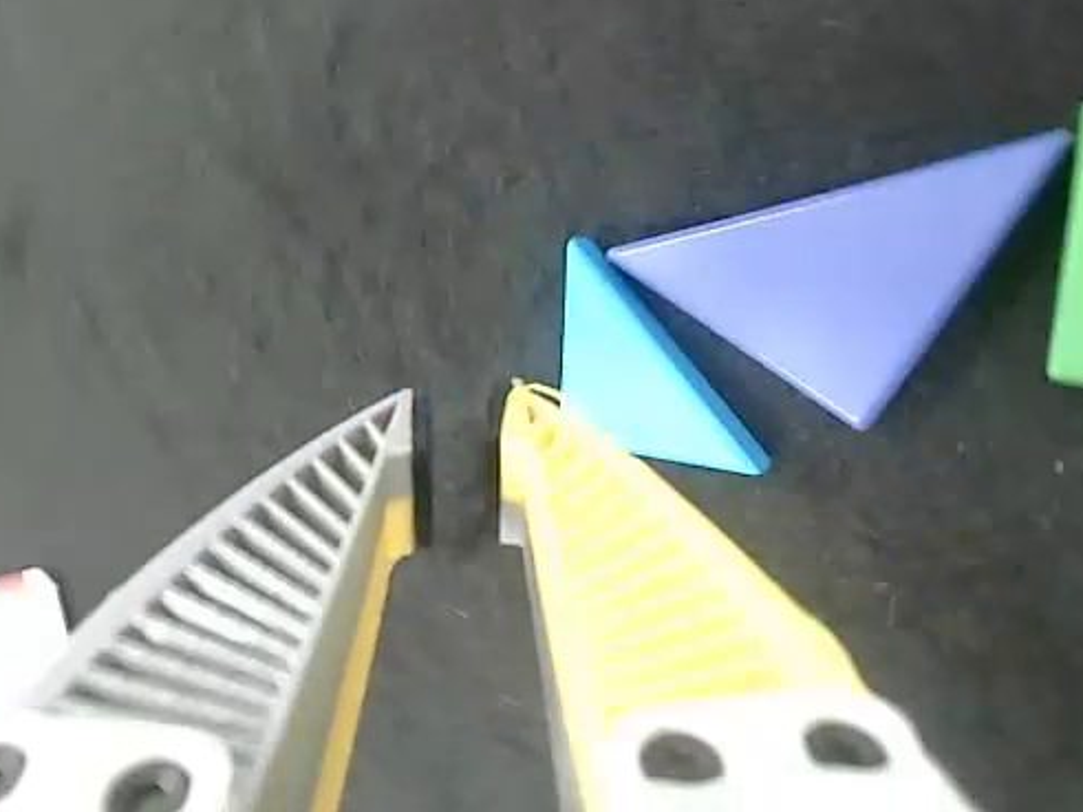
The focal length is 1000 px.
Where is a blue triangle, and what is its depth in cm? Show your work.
Position in the image: (839, 283)
Endpoints: (839, 190), (893, 393)
Size in pixels = √((893 − 839)² + (393 − 190)²) = 210 px
Physical size ≈ 3.1 cm
Distance = focal length × physical size / size in pixels = 1000 × 3.1 / 210 = 14.8 cm
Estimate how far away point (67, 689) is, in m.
0.081
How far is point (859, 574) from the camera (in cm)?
15.3
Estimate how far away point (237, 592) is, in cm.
9.2
